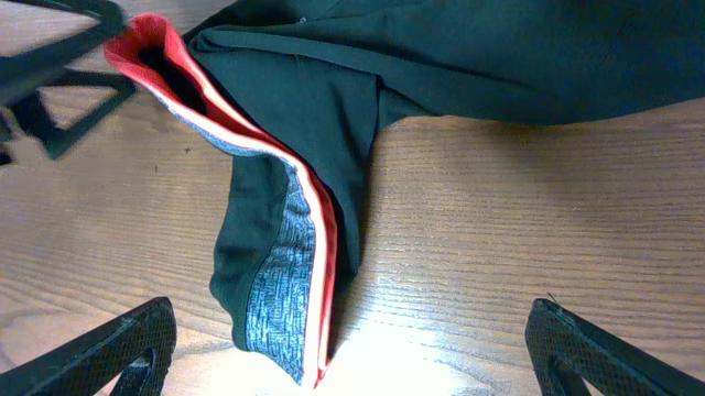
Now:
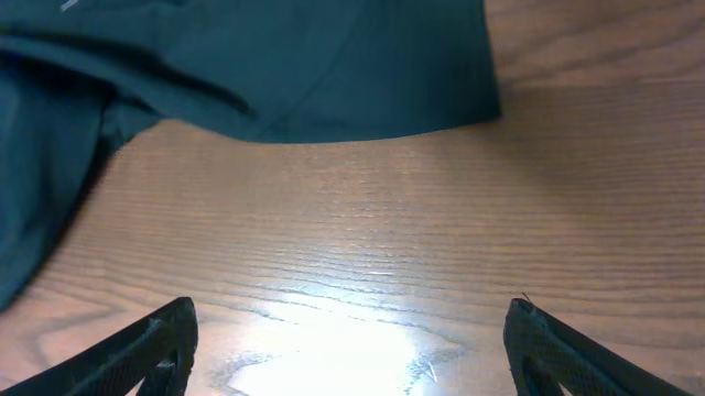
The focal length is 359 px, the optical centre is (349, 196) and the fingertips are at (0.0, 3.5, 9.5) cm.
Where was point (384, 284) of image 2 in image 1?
[414, 318]
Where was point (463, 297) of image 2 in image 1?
[493, 336]
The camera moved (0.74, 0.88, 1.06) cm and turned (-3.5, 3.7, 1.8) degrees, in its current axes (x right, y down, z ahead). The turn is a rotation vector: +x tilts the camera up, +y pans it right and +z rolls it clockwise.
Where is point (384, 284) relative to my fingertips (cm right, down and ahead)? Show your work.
Same point in image 1: (414, 318)
Lens distortion: small
With the camera's turn undone = (414, 318) rotated by (3.5, -3.7, -1.8) degrees = (393, 291)
Parallax in x = 393 - 384 = 9 px, too small to triangulate
Depth ≈ 25.4 cm
Right of the camera = (x - centre x) × depth / focal length = (384 - 349) × 25.4 / 359 = 2.5 cm
Down from the camera = (y - centre y) × depth / focal length = (284 - 196) × 25.4 / 359 = 6.2 cm
Offset = (right, down, depth) - fingertips = (2.5, 6.2, 25.4) - (0.0, 3.5, 9.5) = (2.5, 2.7, 15.9) cm
If I closed now, would that point be between the fingertips? no
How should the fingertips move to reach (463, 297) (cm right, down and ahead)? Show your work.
Same point in image 1: (493, 336)
Lens distortion: small
With the camera's turn undone = (493, 336) rotated by (3.5, -3.7, -1.8) degrees = (468, 304)
Parallax in y = 304 - 297 = 7 px, too small to triangulate
Depth ≈ 24.2 cm
Right of the camera = (x - centre x) × depth / focal length = (463 - 349) × 24.2 / 359 = 7.7 cm
Down from the camera = (y - centre y) × depth / focal length = (297 - 196) × 24.2 / 359 = 6.8 cm
Offset = (right, down, depth) - fingertips = (7.7, 6.8, 24.2) - (0.0, 3.5, 9.5) = (7.7, 3.3, 14.7) cm
If I closed now, would that point be between the fingertips? no
